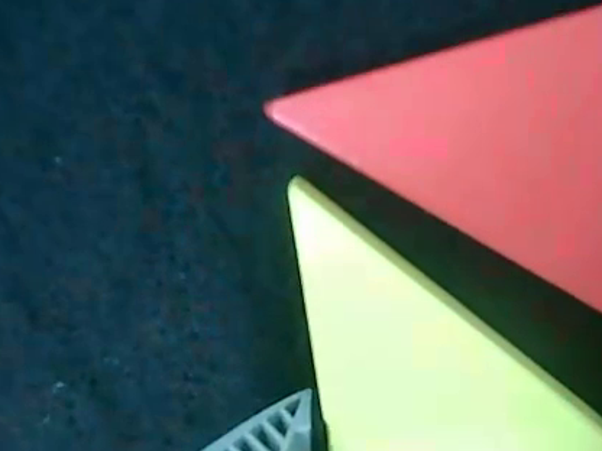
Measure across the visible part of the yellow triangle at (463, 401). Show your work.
Actual span ≈ 4.0 cm
Endpoints: (327, 422), (560, 387)
Apparent span = √((560 − 327)² + (422 − 387)²) = 236 px
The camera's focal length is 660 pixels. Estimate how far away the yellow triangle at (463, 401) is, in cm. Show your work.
Depth = focal length × actual span ÷ apparent span = 660 × 4.0 ÷ 236 = 11.2 cm
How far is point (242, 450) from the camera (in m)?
0.106
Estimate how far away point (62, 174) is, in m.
0.102
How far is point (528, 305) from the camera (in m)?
0.106
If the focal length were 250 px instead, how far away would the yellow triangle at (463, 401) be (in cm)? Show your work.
Depth = focal length × actual span ÷ apparent span = 250 × 4.0 ÷ 236 = 4.2 cm
